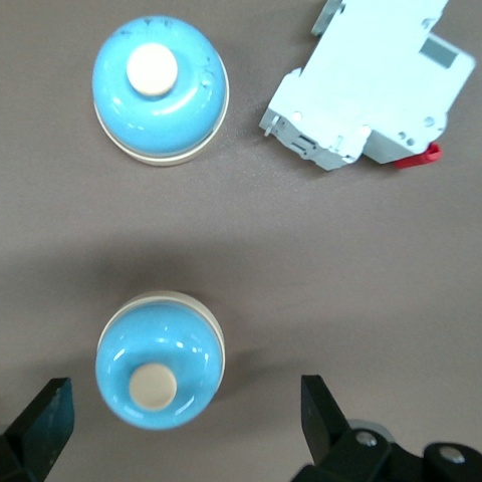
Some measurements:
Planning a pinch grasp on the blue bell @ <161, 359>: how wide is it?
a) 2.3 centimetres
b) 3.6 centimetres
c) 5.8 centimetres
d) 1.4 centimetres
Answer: c) 5.8 centimetres
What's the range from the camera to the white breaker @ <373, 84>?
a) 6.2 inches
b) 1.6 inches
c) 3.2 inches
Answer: a) 6.2 inches
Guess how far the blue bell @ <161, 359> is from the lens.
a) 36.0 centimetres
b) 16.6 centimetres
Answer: b) 16.6 centimetres
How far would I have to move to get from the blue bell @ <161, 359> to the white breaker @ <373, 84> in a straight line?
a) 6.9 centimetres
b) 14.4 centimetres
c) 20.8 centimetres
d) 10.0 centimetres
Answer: b) 14.4 centimetres
